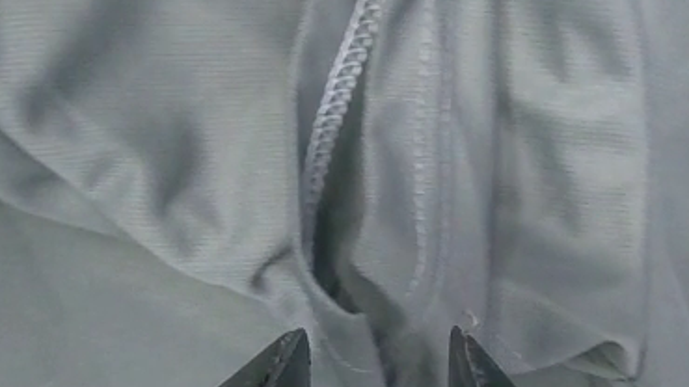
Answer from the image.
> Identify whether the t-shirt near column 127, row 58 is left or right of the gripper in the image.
Left, I think.
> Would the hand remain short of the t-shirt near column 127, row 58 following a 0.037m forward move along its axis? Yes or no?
yes
